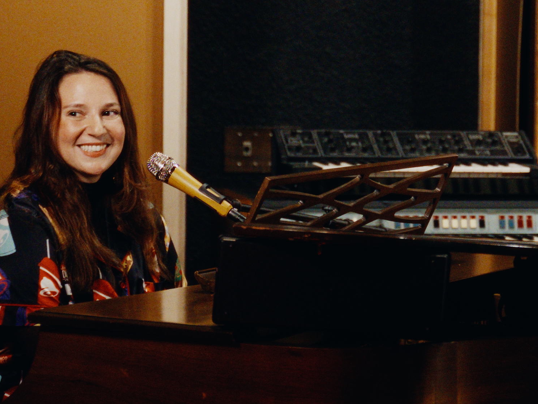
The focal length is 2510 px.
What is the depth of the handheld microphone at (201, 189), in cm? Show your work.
Edges: (149, 157), (240, 222)
True size parallel to the image plane ≈ 20.4 cm
Size in the image = √((240 - 149)² + (222 - 157)²) = 112 px
Distance from the camera = focal length · true size / size in the image = 2510 · 20.4 / 112 = 457.2 cm
